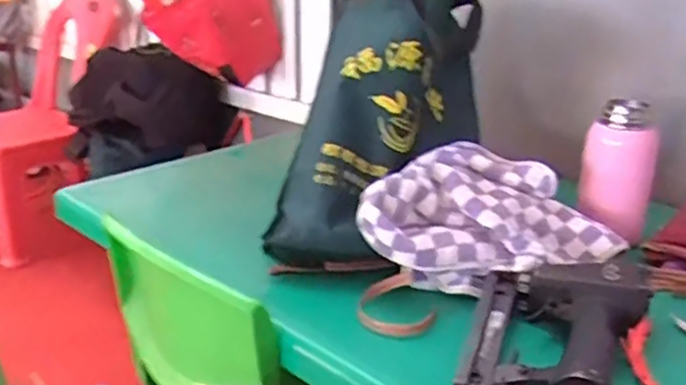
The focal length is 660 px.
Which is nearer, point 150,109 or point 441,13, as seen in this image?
point 441,13

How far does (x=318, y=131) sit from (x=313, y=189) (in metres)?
0.07

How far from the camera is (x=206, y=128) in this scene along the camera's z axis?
155.8cm

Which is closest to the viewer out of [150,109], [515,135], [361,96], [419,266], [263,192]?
[419,266]

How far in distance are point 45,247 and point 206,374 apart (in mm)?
1236

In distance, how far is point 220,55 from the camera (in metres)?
1.41

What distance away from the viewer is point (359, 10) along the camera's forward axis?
811mm

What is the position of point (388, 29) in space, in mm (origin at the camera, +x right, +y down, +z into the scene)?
(54, -195, 785)

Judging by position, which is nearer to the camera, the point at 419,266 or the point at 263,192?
the point at 419,266

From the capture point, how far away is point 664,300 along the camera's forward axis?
0.63 m

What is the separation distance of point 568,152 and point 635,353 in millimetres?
485

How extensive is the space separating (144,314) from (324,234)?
0.801 ft

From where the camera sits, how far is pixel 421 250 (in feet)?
2.14

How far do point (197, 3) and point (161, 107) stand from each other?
278 millimetres

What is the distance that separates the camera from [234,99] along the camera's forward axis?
150.5cm

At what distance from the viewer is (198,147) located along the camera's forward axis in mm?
1573

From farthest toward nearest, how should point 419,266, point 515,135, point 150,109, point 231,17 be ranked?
point 150,109
point 231,17
point 515,135
point 419,266

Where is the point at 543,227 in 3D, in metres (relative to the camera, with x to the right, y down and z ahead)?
(0.209, 0.037, 0.684)

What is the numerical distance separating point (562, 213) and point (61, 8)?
1831 mm

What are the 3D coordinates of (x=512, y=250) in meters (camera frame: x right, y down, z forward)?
(0.171, 0.058, 0.663)

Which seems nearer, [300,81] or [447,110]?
[447,110]

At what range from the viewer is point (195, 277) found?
626mm

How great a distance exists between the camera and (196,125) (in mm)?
1554
